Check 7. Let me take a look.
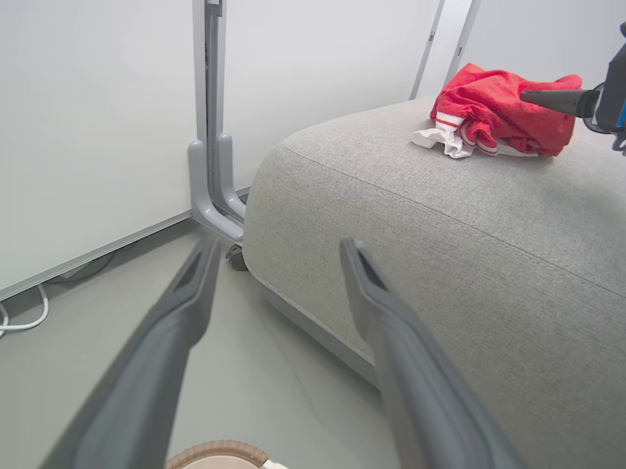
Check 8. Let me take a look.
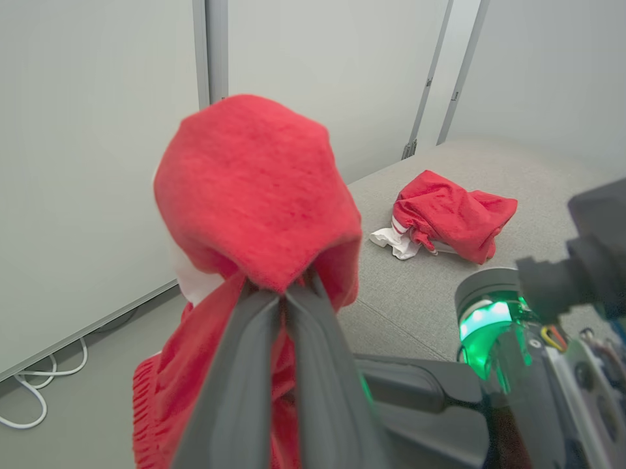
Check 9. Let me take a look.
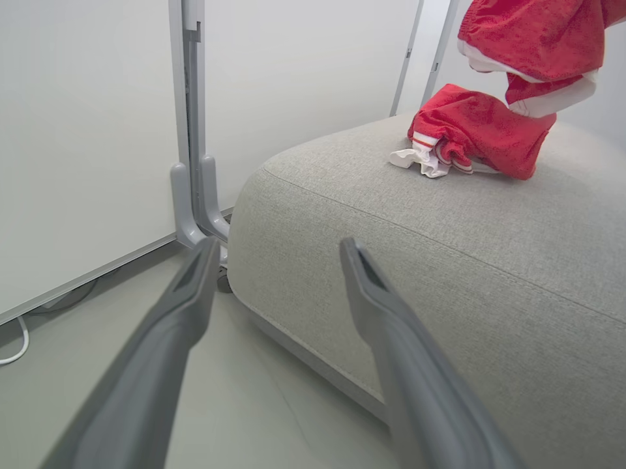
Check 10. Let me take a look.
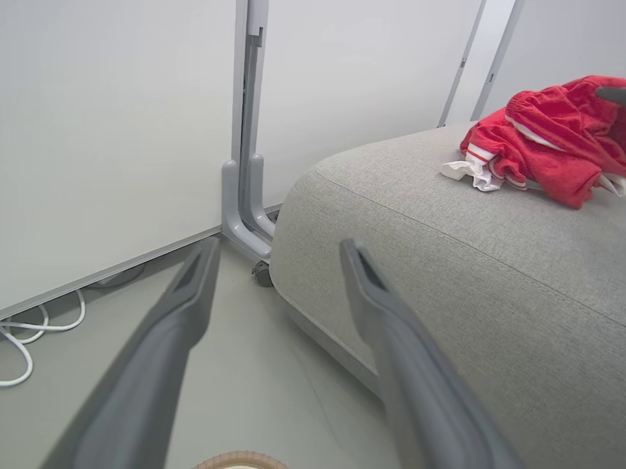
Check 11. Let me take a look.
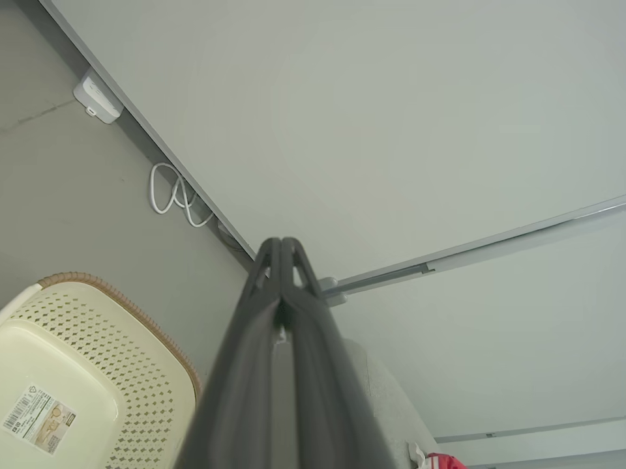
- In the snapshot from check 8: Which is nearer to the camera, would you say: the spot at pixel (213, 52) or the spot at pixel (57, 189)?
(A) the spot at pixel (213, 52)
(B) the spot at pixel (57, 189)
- (B) the spot at pixel (57, 189)
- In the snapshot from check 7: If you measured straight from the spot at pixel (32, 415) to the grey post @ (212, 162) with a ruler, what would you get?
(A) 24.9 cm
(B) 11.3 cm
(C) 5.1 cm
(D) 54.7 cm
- (D) 54.7 cm
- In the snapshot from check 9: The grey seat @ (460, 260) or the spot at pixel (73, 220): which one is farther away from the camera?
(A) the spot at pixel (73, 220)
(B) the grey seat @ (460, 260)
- (A) the spot at pixel (73, 220)
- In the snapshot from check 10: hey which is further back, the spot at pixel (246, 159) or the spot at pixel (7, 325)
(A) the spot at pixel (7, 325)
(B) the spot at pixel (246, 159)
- (B) the spot at pixel (246, 159)
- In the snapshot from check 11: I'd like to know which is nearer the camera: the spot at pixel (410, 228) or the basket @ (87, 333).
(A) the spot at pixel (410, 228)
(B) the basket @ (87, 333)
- (B) the basket @ (87, 333)
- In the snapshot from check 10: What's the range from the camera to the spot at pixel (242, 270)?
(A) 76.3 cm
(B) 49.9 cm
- (A) 76.3 cm
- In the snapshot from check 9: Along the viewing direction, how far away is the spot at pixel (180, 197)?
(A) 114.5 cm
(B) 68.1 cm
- (B) 68.1 cm
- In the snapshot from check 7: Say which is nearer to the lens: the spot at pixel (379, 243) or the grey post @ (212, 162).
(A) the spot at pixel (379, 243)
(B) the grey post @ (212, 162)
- (A) the spot at pixel (379, 243)
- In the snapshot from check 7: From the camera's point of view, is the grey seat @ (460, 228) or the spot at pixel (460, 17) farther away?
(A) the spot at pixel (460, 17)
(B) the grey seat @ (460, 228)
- (A) the spot at pixel (460, 17)
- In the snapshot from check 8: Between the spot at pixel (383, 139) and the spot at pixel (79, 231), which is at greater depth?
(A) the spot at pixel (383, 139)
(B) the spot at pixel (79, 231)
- (A) the spot at pixel (383, 139)
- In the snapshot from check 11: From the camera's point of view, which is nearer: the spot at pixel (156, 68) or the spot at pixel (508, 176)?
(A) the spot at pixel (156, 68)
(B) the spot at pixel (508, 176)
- (A) the spot at pixel (156, 68)
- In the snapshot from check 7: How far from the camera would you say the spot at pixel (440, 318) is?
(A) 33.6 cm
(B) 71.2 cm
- (A) 33.6 cm
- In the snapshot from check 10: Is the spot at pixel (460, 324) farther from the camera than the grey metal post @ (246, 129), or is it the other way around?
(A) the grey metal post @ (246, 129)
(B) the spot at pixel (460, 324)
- (A) the grey metal post @ (246, 129)
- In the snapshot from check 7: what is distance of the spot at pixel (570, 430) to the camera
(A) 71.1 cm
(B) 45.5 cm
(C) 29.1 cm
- (C) 29.1 cm
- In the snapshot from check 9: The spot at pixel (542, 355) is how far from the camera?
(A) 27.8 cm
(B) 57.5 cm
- (A) 27.8 cm
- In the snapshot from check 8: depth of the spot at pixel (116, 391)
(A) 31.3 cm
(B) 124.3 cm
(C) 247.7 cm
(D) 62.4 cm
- (D) 62.4 cm
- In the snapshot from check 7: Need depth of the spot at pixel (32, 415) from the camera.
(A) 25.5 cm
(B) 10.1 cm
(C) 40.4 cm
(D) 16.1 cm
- (C) 40.4 cm
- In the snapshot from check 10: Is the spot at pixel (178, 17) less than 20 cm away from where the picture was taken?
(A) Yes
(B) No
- (B) No
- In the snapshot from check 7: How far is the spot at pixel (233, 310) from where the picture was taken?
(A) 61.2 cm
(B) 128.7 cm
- (A) 61.2 cm
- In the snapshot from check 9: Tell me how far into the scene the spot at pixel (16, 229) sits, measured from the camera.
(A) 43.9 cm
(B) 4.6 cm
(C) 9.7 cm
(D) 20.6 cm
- (A) 43.9 cm
